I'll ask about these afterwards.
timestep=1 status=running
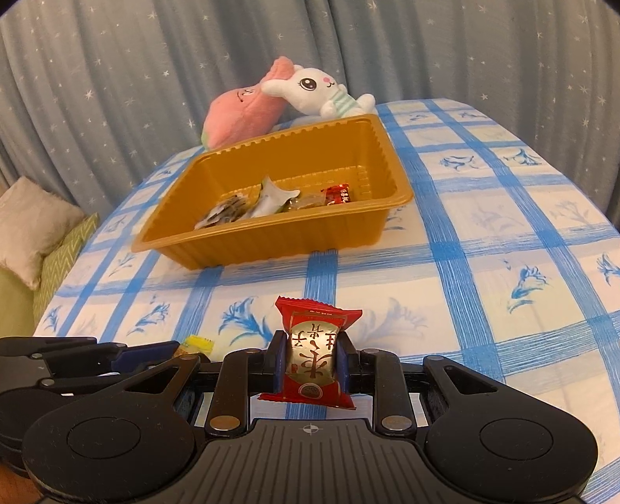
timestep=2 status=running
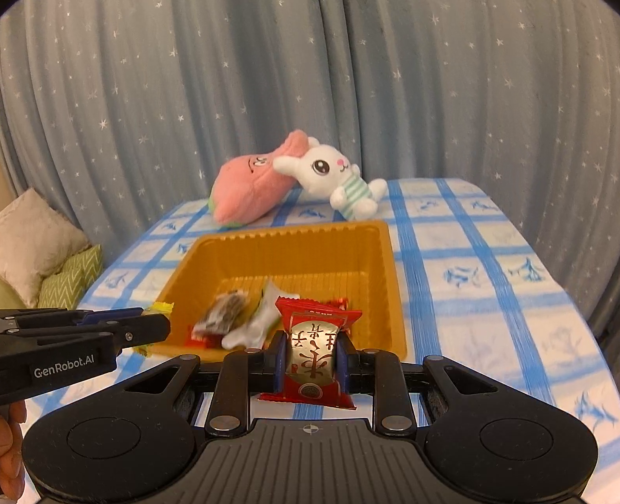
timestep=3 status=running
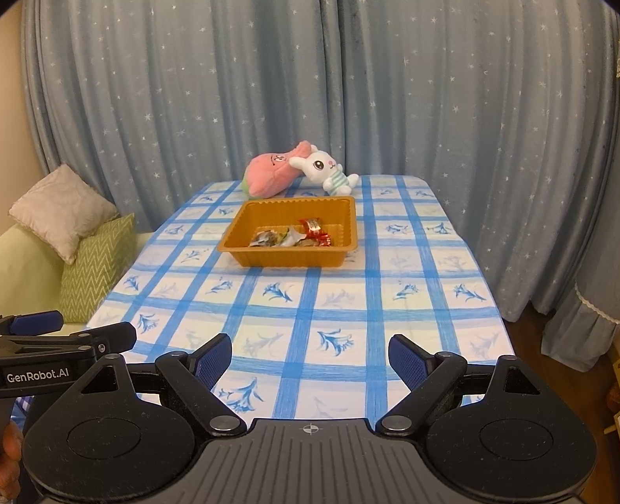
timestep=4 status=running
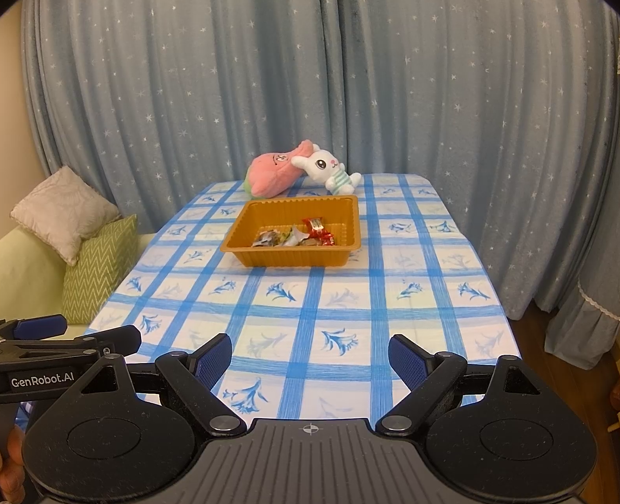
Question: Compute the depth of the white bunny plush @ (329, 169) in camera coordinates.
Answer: 76.9 cm

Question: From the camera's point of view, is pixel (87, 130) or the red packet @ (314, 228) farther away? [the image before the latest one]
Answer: pixel (87, 130)

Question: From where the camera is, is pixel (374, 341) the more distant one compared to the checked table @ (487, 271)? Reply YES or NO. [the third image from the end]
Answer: NO

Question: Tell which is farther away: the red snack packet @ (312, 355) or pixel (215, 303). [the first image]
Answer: pixel (215, 303)

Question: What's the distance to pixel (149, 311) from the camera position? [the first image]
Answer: 27.2 cm

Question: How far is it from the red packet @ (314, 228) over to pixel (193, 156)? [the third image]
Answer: 71.7 cm

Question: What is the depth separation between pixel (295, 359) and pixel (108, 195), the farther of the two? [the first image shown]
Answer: 83.0 cm

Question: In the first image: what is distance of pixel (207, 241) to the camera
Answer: 25.6 cm

